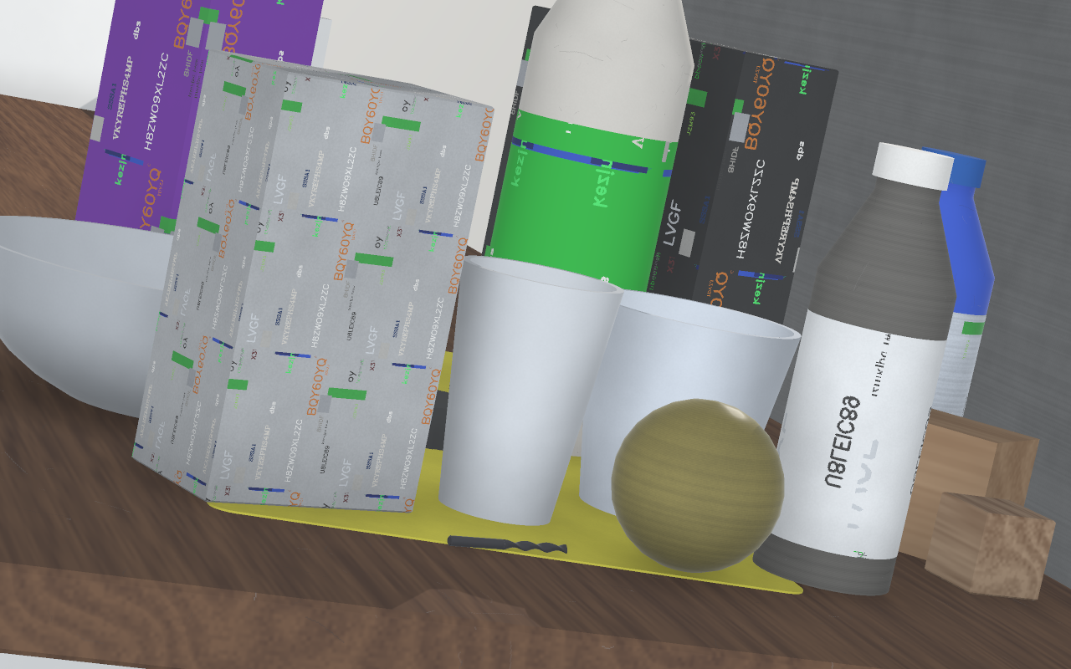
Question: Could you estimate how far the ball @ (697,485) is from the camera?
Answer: 967 millimeters

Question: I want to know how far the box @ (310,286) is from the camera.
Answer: 953 millimeters

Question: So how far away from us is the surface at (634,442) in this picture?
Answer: 986 millimeters

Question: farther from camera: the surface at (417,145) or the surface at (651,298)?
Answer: The surface at (651,298)

